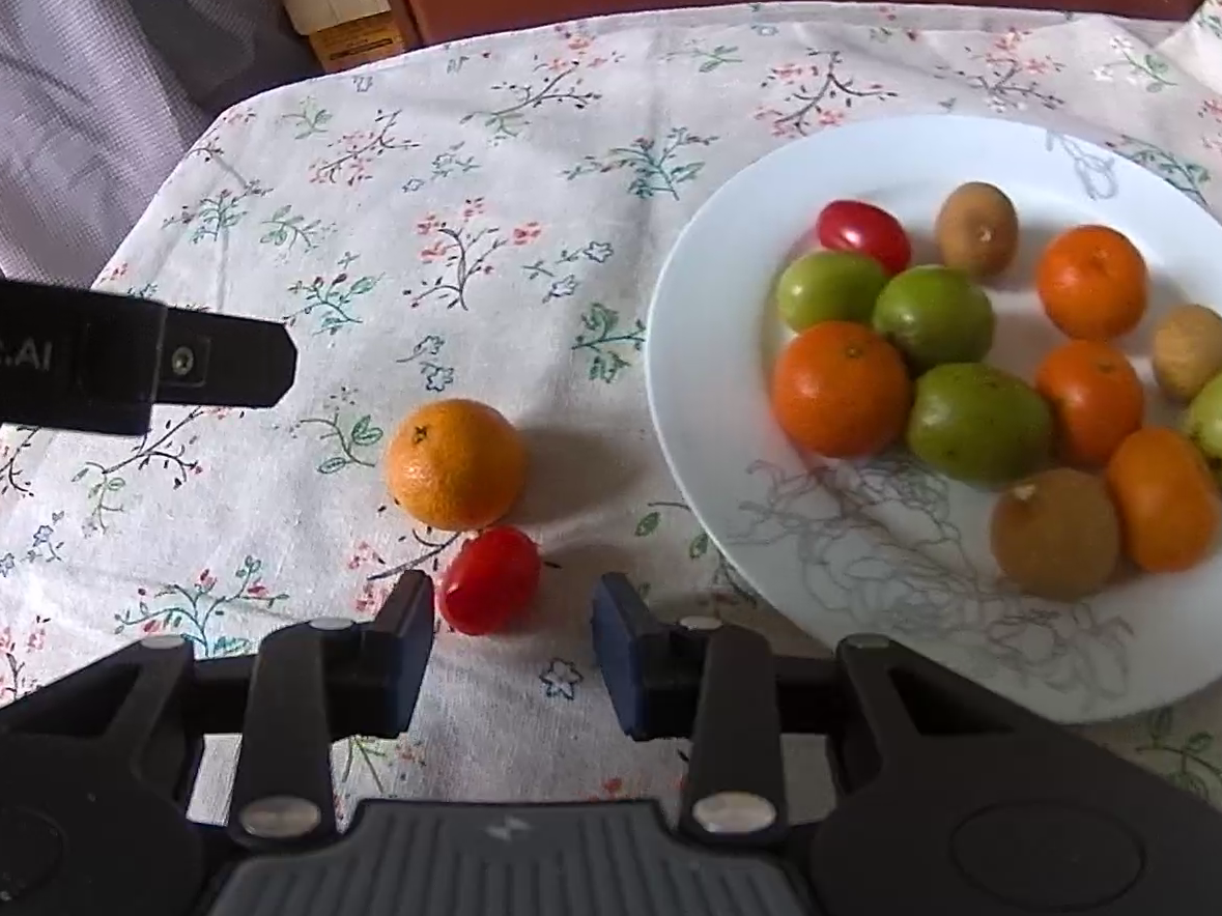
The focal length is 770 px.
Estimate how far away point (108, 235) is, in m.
0.556
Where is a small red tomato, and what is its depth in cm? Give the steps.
Pixel: (490, 583)
Edge pixels: (448, 623), (530, 540)
Size in pixels = sqrt((530 - 448)^2 + (623 - 540)^2) = 117 px
Real size ≈ 2.6 cm
Depth = focal length * real size / size in pixels = 770 * 2.6 / 117 = 17.1 cm
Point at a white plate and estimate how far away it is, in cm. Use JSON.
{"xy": [881, 546], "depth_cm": 15.2}
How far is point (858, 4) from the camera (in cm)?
28.5
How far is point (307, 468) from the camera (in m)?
0.226
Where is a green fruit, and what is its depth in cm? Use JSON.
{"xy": [979, 425], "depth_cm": 14.4}
